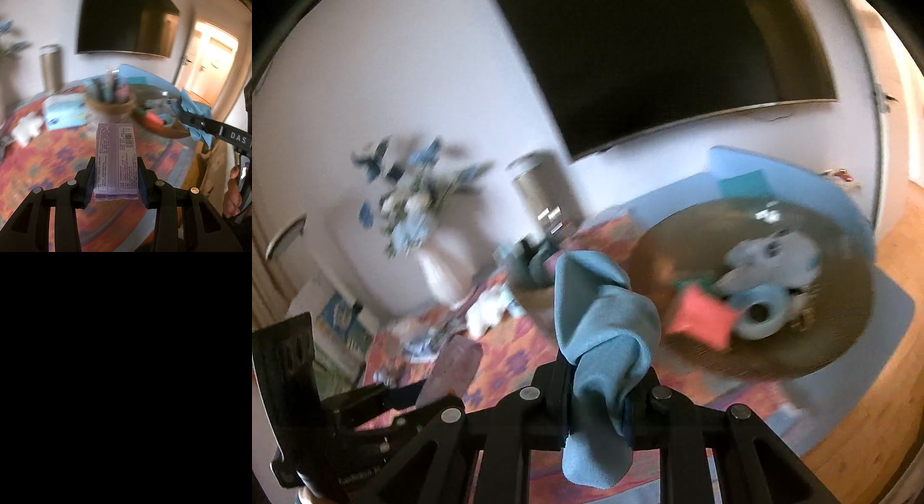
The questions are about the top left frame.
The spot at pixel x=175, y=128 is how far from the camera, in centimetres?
37.0 cm.
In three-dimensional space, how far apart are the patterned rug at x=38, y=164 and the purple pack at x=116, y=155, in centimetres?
They're about 20.2 cm apart.
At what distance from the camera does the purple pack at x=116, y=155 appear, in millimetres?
Roughly 109 mm from the viewpoint.
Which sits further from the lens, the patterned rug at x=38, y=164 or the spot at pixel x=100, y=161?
The patterned rug at x=38, y=164.
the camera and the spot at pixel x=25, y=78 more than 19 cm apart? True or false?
True.
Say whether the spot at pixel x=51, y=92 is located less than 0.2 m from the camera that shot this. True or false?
False.
